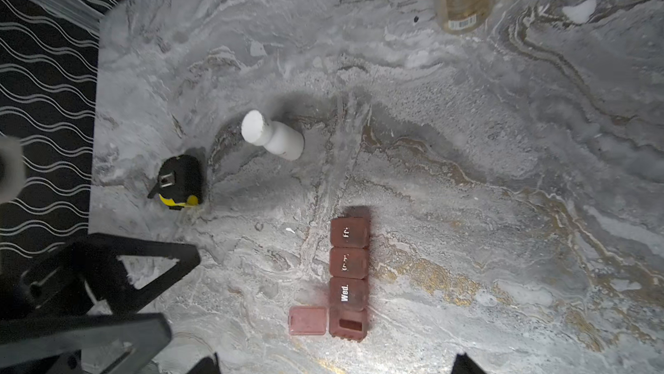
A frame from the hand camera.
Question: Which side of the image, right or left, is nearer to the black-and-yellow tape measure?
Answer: Left.

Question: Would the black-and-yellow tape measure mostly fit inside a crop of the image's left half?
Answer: Yes.

